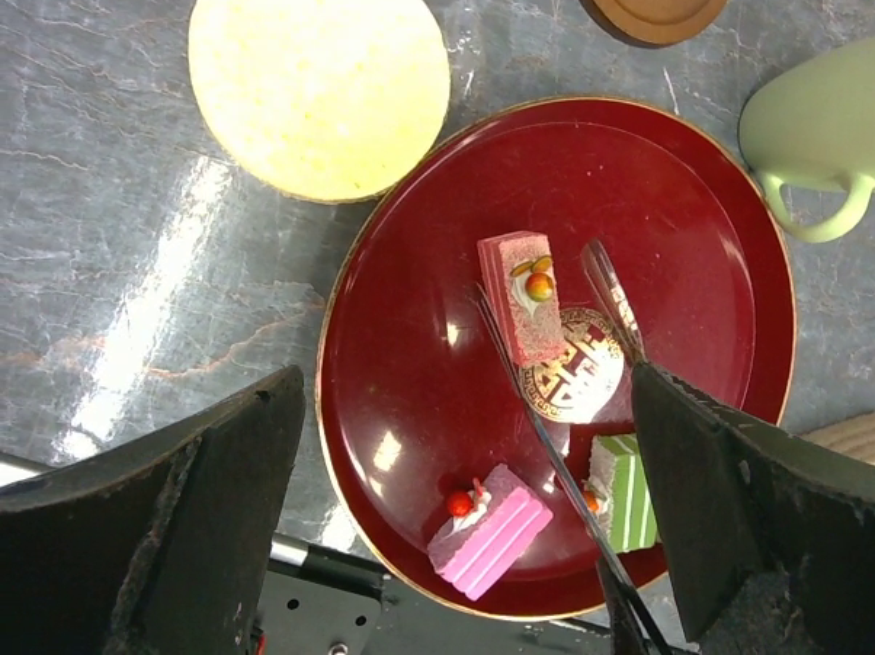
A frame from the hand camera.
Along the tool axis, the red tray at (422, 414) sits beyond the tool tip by 7.8 cm.
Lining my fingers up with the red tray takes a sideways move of 2.6 cm to the left.
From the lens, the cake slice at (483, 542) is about 30.9 cm away.
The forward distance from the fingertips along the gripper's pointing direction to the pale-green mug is 17.2 cm.
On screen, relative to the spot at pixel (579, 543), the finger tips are higher.
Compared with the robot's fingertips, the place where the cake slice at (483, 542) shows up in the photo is lower.
